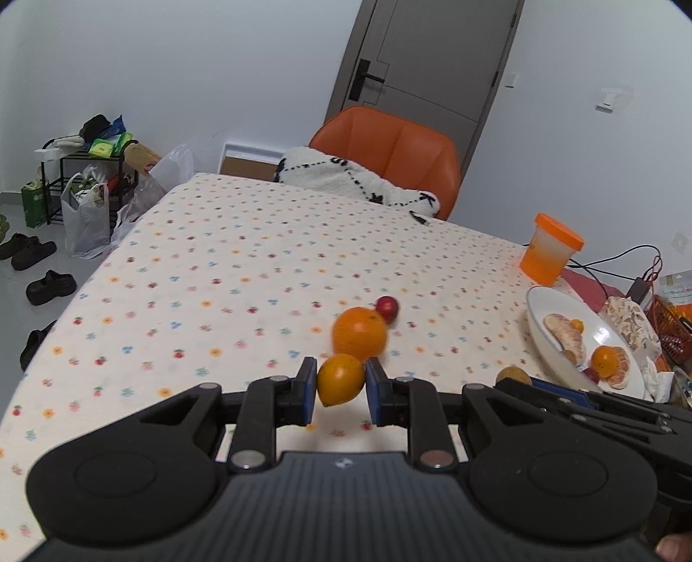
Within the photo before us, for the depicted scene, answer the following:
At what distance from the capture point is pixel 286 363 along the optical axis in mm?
213

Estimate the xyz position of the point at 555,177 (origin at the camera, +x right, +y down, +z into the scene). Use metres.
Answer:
(0.887, -0.472, 1.082)

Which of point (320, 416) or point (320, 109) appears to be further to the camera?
point (320, 109)

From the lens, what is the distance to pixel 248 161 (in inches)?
58.24

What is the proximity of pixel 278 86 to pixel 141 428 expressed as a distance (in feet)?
5.56

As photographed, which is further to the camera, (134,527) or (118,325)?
(118,325)

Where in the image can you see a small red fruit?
(387,308)

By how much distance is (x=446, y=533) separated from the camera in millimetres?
39

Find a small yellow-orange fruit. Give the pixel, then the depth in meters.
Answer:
(341, 379), 0.135 meters

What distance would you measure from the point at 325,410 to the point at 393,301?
118 millimetres

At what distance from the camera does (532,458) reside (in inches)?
2.09

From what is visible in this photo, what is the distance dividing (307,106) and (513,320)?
151.5cm

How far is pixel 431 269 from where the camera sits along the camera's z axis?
39.6 centimetres

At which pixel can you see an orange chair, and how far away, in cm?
[389,147], 94.2 cm

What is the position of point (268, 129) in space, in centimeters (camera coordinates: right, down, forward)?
(-38.9, -82.3, 148.6)

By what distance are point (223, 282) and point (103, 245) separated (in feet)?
4.96

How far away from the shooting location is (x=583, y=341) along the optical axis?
34.4cm

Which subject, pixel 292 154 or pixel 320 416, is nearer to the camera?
pixel 320 416

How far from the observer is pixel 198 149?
147.2 centimetres

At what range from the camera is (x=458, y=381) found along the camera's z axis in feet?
0.80
